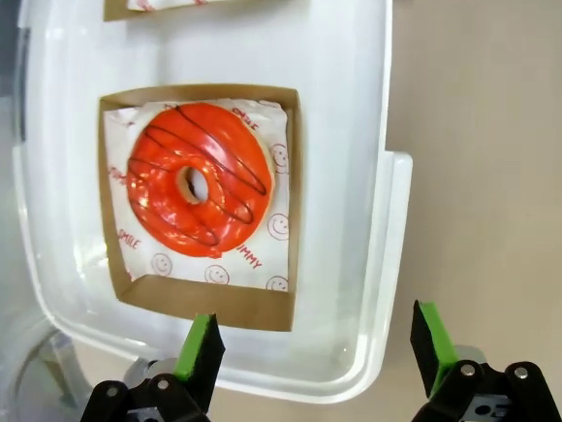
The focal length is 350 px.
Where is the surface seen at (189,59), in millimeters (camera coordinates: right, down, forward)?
(-61, -99, 211)

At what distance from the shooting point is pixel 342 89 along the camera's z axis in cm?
19.4

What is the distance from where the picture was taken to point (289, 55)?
0.197m

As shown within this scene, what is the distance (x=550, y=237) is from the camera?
188 millimetres

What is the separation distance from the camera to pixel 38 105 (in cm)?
23.9

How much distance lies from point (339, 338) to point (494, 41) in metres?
0.223

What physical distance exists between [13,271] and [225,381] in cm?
21.3

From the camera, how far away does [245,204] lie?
0.624 feet

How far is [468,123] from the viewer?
18.6 centimetres

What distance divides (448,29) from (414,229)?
126 mm

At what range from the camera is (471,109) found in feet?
0.601

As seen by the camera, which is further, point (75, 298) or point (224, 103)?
point (75, 298)

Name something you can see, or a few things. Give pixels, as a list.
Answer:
- cardboard holder [206, 306]

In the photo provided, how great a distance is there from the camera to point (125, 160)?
21.7 cm

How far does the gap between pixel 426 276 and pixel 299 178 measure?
105mm

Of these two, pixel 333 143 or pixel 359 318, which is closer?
pixel 333 143

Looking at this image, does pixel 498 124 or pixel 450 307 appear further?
pixel 450 307

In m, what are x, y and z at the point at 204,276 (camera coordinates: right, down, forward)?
(-0.055, 0.047, 0.246)
